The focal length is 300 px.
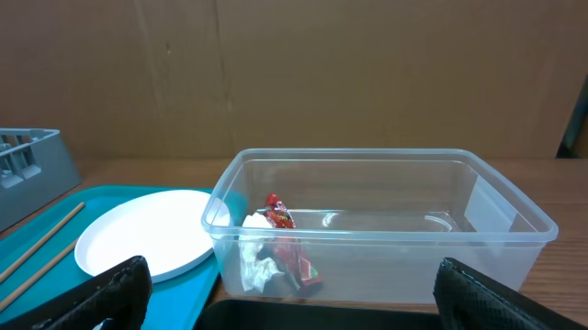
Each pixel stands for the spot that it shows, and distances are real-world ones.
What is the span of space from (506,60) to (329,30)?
31.5 centimetres

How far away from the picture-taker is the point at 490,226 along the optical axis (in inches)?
12.86

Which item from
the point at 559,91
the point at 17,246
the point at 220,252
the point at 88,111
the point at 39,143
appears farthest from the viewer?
the point at 88,111

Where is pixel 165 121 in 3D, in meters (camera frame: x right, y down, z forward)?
(-0.260, -0.088, 0.617)

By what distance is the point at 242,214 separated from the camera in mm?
390

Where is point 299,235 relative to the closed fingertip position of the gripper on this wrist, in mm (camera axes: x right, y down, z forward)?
(8, 26, 159)

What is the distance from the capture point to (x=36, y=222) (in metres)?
0.42

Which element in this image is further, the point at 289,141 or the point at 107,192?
the point at 289,141

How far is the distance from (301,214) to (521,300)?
37.9 cm

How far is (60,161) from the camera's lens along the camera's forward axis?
1.703ft

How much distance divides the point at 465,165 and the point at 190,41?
19.45 inches

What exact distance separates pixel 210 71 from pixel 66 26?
276mm

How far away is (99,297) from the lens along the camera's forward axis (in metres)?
0.07

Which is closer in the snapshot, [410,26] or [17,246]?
[17,246]

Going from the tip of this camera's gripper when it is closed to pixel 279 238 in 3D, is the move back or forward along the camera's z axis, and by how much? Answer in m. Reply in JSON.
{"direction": "forward", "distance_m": 0.165}

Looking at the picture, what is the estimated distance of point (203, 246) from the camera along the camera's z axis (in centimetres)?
37.6

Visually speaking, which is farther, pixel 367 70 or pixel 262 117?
pixel 262 117

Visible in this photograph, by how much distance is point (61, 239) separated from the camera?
15.85 inches

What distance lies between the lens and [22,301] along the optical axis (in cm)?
31.1

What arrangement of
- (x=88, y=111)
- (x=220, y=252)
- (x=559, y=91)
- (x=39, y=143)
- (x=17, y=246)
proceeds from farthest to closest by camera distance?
1. (x=88, y=111)
2. (x=559, y=91)
3. (x=39, y=143)
4. (x=17, y=246)
5. (x=220, y=252)

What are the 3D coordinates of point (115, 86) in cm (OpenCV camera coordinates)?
(-35.2, -15.5, 59.2)

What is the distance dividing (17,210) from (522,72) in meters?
0.86

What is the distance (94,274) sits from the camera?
322 mm

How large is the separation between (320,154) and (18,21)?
61.8 centimetres

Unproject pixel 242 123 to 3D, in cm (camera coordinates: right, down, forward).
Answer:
(-10.0, -8.3, 60.6)

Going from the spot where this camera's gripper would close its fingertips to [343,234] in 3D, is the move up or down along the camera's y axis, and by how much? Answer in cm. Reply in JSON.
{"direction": "down", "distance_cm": 2.4}

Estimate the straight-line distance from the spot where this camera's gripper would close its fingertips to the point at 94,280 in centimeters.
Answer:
5.4
